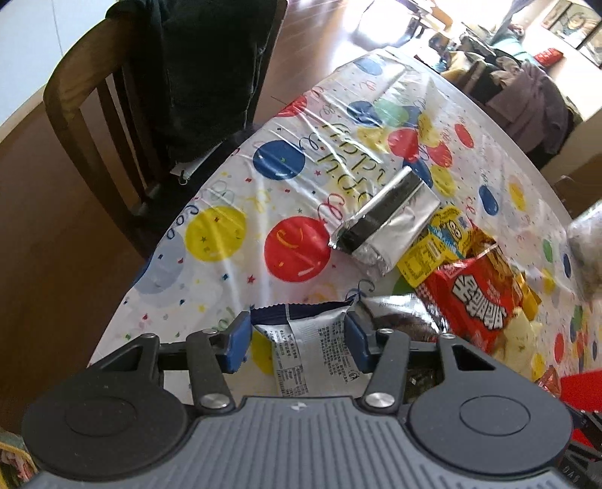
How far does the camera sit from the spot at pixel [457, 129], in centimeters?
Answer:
approximately 34.1 centimeters
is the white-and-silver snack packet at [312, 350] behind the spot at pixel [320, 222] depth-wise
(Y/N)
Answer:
N
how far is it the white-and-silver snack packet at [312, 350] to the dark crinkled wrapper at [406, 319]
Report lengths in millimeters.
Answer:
approximately 63 millimeters
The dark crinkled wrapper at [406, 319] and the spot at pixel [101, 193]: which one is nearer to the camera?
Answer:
the dark crinkled wrapper at [406, 319]
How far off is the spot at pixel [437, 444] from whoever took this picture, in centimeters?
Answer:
approximately 4.1 centimeters
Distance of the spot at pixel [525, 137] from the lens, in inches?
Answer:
approximately 50.0 inches
